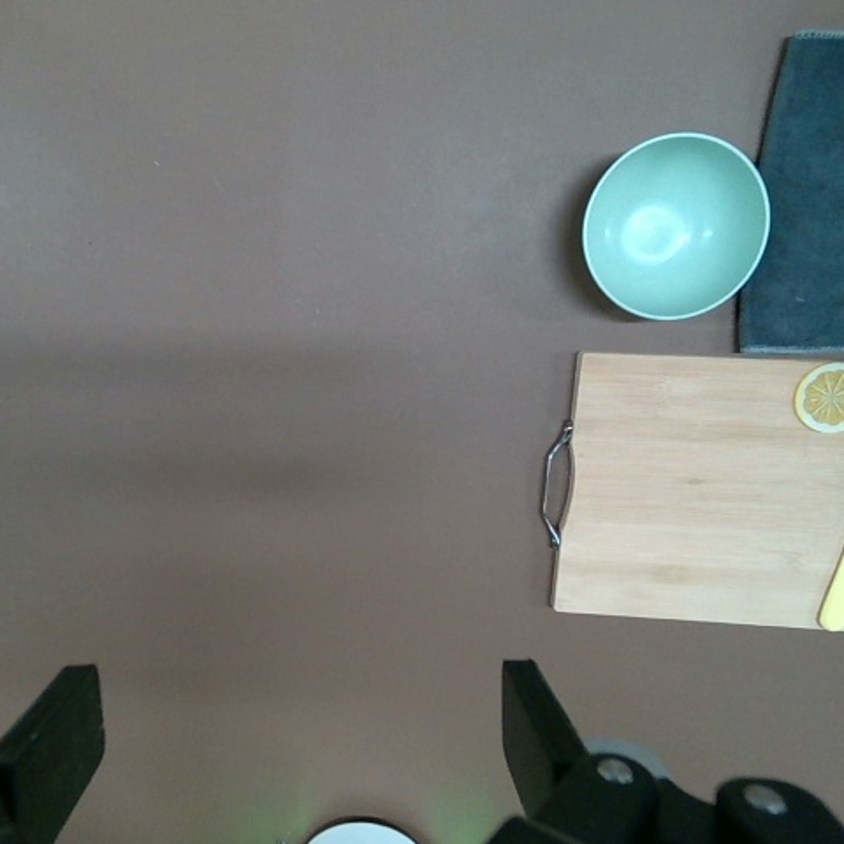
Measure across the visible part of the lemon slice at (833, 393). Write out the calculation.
Real size: about 5.7 cm
Endpoints: (833, 363), (833, 431)
Apparent size = 431 - 363 = 68 px
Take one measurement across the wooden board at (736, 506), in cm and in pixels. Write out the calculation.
Real size: about 23.6 cm
Endpoints: (729, 621), (747, 357)
Apparent size = sqrt((747 - 729)^2 + (621 - 357)^2) = 265 px
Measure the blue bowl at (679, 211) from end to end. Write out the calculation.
Real size: about 13.4 cm
Endpoints: (676, 134), (676, 319)
Apparent size = 319 - 134 = 185 px
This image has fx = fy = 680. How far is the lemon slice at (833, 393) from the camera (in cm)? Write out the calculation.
Depth = focal length * real size / apparent size = 680 * 5.7 / 68 = 57.0 cm
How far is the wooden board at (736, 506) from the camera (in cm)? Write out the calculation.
Depth = focal length * real size / apparent size = 680 * 23.6 / 265 = 60.6 cm
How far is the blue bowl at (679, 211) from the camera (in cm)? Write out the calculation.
Depth = focal length * real size / apparent size = 680 * 13.4 / 185 = 49.3 cm
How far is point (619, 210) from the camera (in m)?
0.531
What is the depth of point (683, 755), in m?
0.645
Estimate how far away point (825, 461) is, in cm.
56.7
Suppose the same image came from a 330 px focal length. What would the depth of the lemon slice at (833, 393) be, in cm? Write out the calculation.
Depth = focal length * real size / apparent size = 330 * 5.7 / 68 = 27.7 cm
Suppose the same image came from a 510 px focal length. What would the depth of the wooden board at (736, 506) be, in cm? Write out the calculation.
Depth = focal length * real size / apparent size = 510 * 23.6 / 265 = 45.4 cm
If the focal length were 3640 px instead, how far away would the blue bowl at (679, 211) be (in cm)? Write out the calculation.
Depth = focal length * real size / apparent size = 3640 * 13.4 / 185 = 263.7 cm
